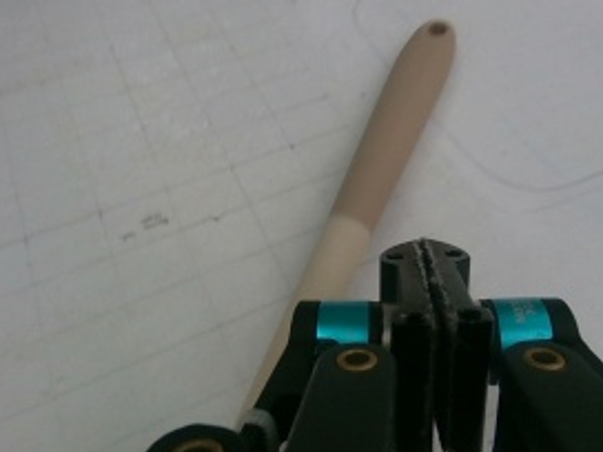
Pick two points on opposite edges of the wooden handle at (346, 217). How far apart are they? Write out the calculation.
Real size ≈ 1.5 cm
Endpoints: (332, 211), (372, 229)
Size in pixels = sqrt((372 - 332)^2 + (229 - 211)^2) = 44 px
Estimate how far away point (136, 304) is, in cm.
14.5
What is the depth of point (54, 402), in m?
0.13
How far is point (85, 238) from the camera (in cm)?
15.7
